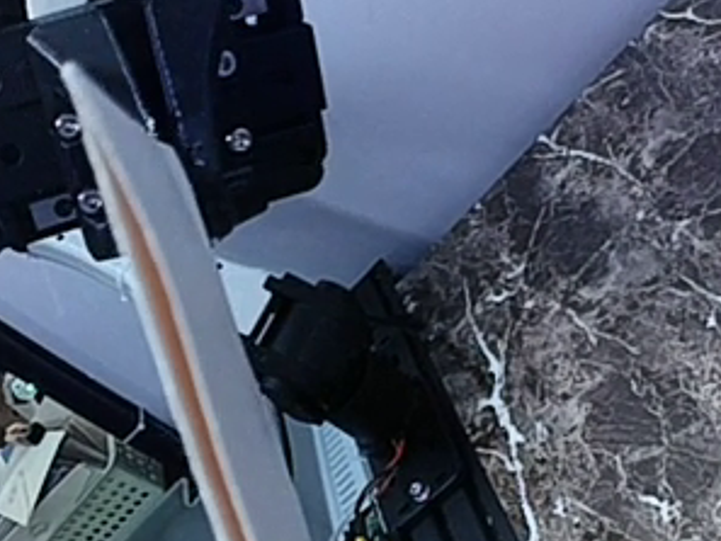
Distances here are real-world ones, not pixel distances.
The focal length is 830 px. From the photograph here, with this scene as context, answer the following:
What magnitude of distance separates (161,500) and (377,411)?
1.229 feet

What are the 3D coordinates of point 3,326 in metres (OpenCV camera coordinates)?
(-0.345, 0.052, 0.755)

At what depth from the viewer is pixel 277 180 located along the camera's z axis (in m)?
0.24

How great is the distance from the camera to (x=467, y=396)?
59.8 centimetres

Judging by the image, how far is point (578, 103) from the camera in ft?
2.34

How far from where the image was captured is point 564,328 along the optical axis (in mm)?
560

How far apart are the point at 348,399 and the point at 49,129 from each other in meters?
0.39

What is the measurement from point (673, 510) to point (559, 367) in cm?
15.2

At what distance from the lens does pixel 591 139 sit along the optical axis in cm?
66.7

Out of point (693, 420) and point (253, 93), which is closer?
point (253, 93)

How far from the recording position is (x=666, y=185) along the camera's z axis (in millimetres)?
564

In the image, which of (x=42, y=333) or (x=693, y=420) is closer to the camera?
(x=693, y=420)

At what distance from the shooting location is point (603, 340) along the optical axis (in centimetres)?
52.4

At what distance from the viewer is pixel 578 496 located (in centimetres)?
46.2

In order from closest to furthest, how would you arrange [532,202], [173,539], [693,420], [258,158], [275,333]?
[258,158], [693,420], [275,333], [532,202], [173,539]

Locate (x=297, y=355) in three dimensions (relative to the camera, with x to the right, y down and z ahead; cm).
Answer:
(-4.1, 5.6, 54.5)

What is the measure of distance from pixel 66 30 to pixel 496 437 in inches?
16.77

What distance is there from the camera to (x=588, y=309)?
55.4 cm

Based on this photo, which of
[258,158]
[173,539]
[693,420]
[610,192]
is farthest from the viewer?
[173,539]

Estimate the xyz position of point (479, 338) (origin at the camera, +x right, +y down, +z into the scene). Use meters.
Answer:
(0.090, 0.051, 0.624)

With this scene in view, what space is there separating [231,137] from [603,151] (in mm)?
472

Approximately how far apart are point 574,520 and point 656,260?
0.598 ft

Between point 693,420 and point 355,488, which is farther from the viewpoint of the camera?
point 355,488
